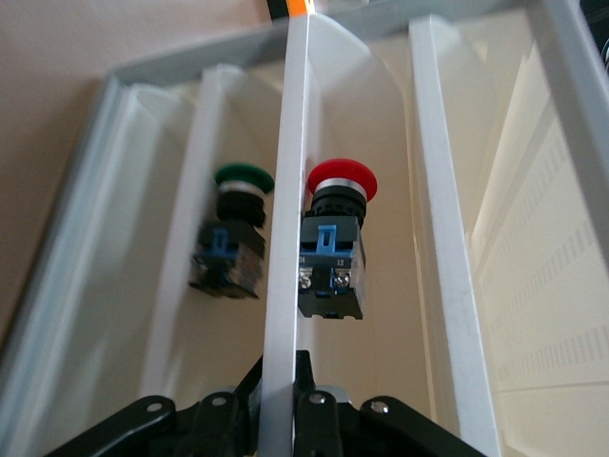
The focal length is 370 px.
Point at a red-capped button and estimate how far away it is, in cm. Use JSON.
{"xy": [345, 168], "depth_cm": 18.3}
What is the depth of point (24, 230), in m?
0.201
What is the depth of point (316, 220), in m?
0.171
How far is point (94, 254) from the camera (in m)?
0.213
